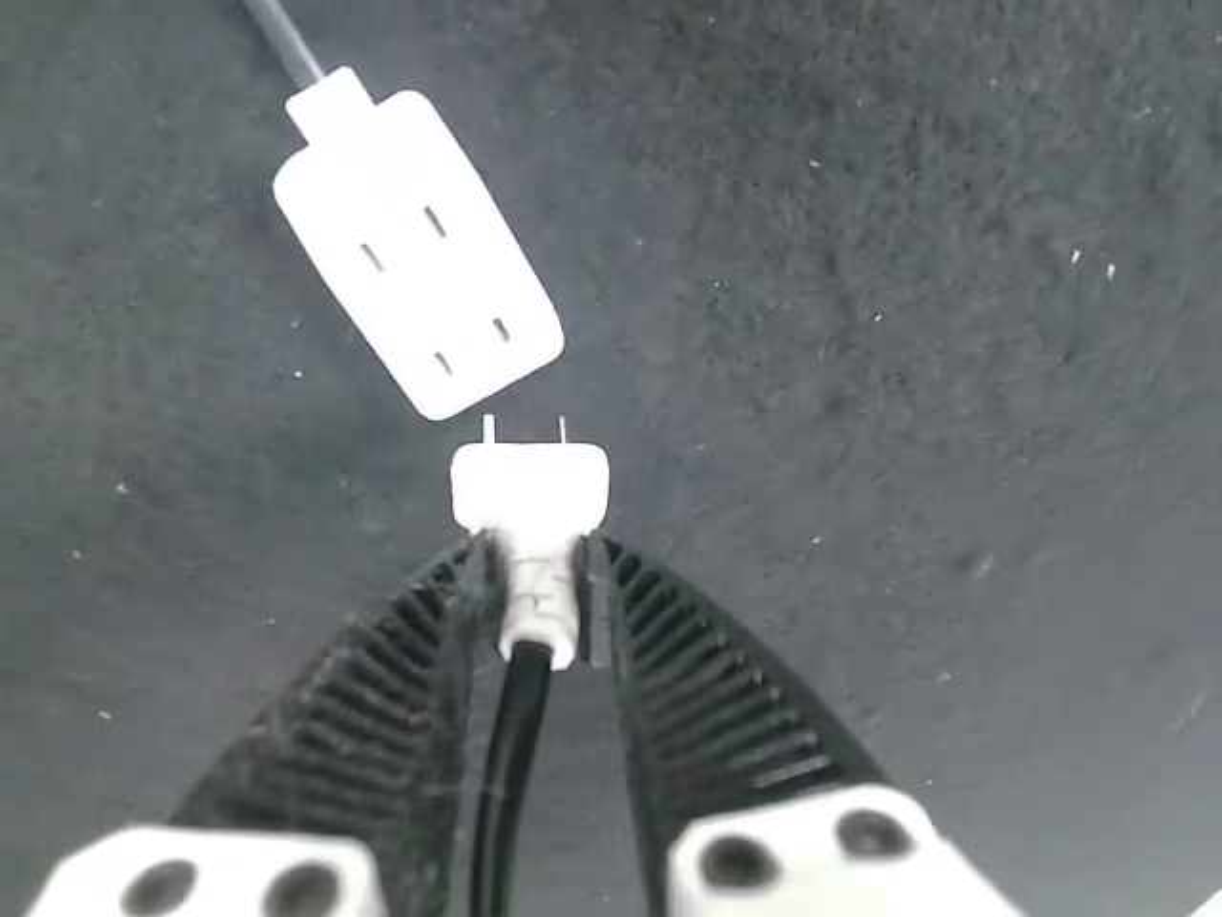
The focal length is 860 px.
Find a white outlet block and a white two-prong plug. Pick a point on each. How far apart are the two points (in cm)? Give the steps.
White outlet block: at (417, 277), depth ≈ 14.5 cm
White two-prong plug: at (531, 484), depth ≈ 13.8 cm
Offset in the image plane ≈ 3.9 cm
Depth offset = 14.5 - 13.8 = 0.7 cm
Distance = √(offset in the image plane² + depth offset²) = √(3.9² + 0.7²) = 4.0 cm
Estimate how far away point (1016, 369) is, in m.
0.200
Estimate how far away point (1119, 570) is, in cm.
24.4
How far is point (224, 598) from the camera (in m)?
0.187
